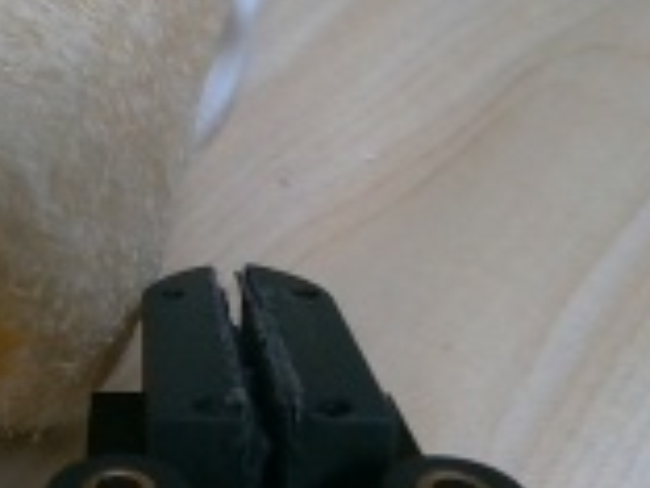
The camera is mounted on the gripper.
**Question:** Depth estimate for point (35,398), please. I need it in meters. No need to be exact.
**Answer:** 0.09 m.

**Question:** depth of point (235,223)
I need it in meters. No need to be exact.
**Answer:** About 0.14 m.

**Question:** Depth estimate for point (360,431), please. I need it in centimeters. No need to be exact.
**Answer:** Point (360,431) sits about 8 cm away.

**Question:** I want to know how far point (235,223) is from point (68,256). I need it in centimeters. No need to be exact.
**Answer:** ~5 cm

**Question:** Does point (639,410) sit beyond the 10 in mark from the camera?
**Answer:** No.

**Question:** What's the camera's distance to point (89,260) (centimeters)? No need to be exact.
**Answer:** I'd say 9 cm.

